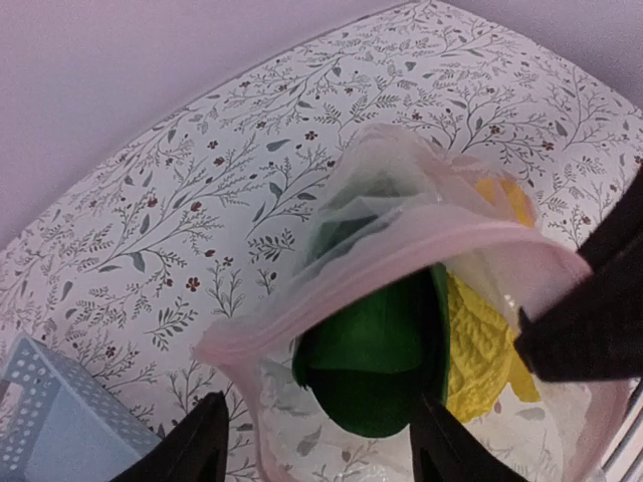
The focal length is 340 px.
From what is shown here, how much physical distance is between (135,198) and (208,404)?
0.432 metres

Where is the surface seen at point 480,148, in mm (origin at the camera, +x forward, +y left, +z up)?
(380, -200, 109)

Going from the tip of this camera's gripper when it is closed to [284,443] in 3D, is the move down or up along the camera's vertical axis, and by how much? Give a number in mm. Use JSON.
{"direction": "down", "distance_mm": 123}

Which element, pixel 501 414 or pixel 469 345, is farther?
pixel 501 414

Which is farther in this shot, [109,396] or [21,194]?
[21,194]

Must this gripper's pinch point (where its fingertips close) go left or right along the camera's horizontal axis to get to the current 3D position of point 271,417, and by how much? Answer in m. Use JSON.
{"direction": "left", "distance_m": 0.041}

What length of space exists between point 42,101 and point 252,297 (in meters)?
0.454

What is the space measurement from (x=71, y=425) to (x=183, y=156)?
386 millimetres

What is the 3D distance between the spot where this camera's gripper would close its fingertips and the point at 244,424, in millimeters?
217

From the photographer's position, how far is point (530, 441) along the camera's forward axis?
215mm

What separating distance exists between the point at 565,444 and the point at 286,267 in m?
0.316

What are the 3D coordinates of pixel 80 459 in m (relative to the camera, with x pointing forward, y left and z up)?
(0.255, 0.257, -0.242)

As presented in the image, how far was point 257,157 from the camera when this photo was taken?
429mm

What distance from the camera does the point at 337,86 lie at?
48.3 cm

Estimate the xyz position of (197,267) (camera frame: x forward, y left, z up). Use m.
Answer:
(0.358, 0.132, -0.034)

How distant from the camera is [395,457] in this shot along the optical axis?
9.21 inches

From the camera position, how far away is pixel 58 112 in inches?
16.27

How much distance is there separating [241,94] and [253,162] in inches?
6.53

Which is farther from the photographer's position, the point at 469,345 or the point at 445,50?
the point at 445,50

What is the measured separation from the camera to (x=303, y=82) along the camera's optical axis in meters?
0.501

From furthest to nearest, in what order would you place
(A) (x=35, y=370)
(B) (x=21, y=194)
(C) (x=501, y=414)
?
(B) (x=21, y=194)
(A) (x=35, y=370)
(C) (x=501, y=414)

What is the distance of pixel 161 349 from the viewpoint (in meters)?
0.314

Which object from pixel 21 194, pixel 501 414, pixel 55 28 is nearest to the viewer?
pixel 501 414

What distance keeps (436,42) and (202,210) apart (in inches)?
19.14

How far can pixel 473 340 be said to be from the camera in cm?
15.9

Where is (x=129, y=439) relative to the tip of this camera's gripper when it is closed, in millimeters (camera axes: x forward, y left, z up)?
(115, 149, -108)

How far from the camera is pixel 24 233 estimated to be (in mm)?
458
